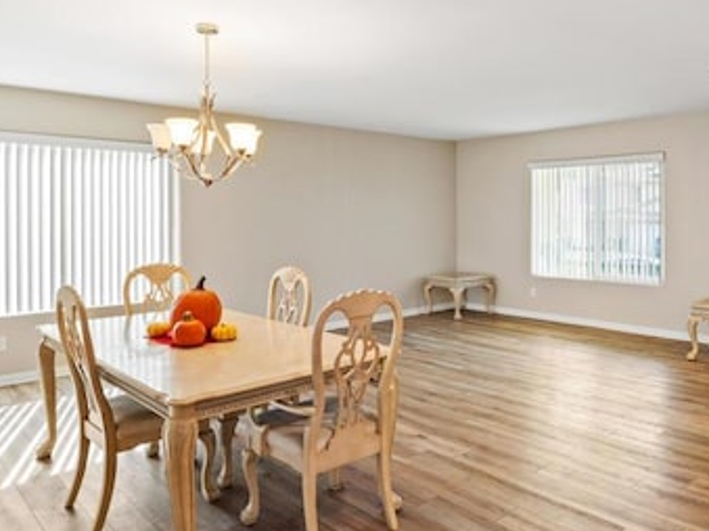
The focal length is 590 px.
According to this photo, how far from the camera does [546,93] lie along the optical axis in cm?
491

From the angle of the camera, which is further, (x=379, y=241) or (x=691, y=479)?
(x=379, y=241)

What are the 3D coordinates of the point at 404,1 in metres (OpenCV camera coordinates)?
(0.26, -1.34, 2.85)

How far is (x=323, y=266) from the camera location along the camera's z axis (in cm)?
718

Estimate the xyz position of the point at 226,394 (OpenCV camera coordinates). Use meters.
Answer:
(-0.46, 0.48, 2.37)

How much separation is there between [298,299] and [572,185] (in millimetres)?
3625

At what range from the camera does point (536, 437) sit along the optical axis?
143 inches

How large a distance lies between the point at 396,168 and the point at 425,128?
85cm

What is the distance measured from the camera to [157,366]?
9.03 feet

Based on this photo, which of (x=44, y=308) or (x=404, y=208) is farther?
(x=404, y=208)

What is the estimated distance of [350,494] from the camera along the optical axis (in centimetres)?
306

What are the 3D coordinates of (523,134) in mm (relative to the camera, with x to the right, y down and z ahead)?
(2285, -1752, 7462)

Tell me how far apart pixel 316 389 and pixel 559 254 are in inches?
220

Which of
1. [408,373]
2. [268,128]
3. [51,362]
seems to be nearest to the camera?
[51,362]

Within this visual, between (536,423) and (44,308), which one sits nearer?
(536,423)

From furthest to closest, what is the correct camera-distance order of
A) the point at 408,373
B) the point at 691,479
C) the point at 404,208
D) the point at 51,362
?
the point at 404,208, the point at 408,373, the point at 51,362, the point at 691,479

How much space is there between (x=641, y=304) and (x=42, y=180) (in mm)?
6107

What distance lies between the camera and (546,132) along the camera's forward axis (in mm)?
7171

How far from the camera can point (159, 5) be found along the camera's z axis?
306 centimetres

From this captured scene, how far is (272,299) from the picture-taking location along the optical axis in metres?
4.07

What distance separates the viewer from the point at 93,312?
568 cm

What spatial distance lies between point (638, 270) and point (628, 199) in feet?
2.74

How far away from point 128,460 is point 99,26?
2483 mm
